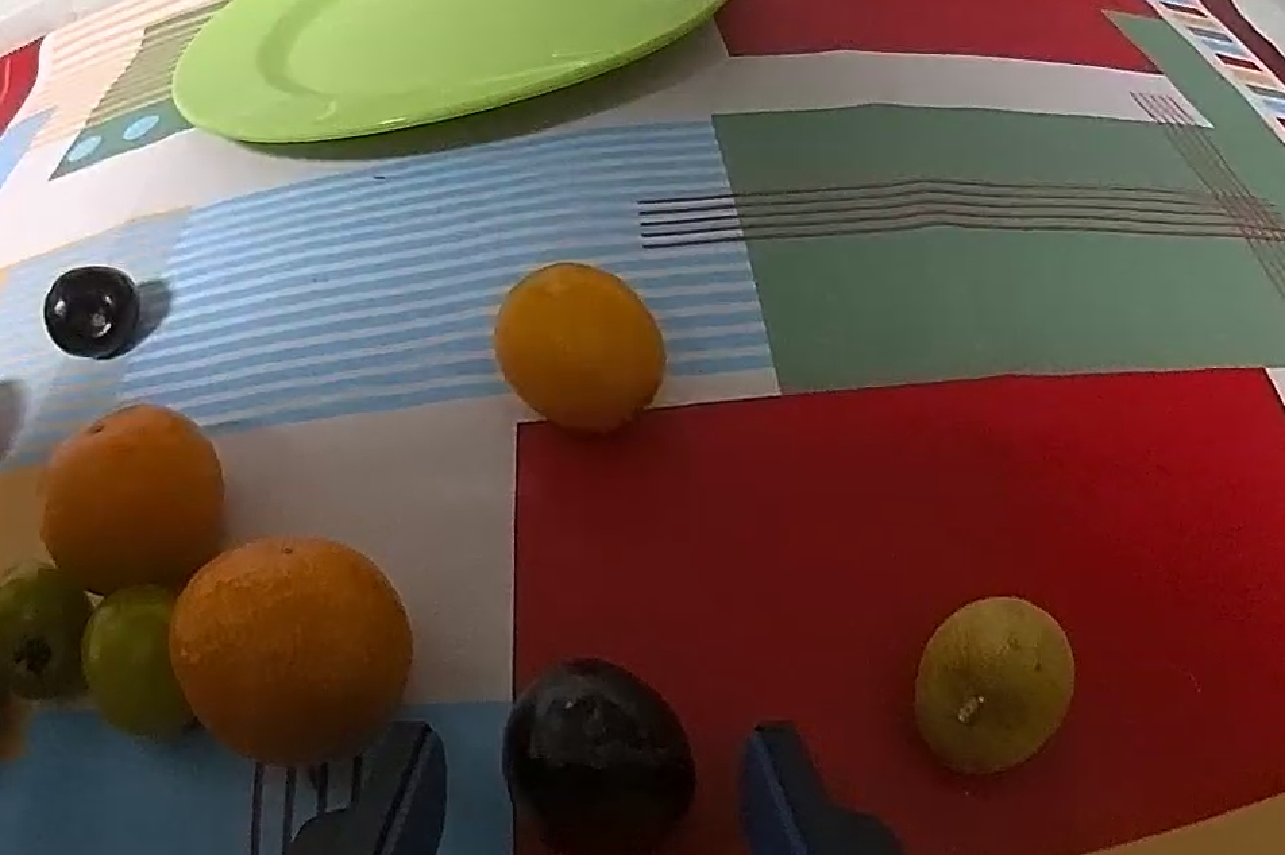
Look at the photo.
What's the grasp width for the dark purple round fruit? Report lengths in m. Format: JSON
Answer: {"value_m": 0.026}
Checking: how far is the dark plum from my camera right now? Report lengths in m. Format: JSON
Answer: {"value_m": 0.190}
